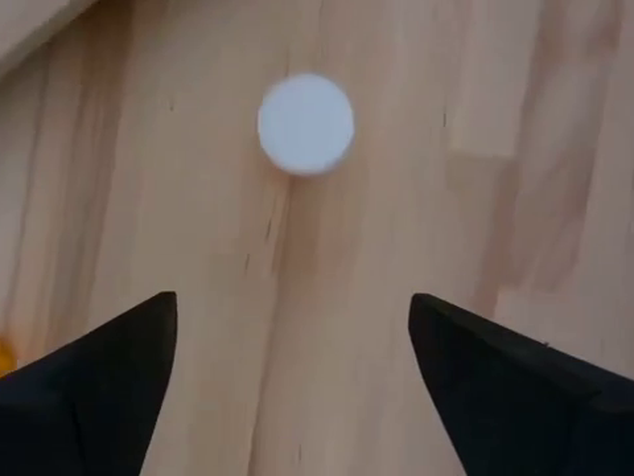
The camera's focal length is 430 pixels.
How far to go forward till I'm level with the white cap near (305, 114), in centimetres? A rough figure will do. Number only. 11
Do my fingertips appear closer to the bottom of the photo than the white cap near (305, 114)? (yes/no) Yes.
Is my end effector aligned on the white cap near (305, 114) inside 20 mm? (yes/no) No.
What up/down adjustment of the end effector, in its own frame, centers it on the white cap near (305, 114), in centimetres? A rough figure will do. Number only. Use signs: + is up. 4
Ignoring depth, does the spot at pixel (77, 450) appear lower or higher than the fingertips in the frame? Lower.
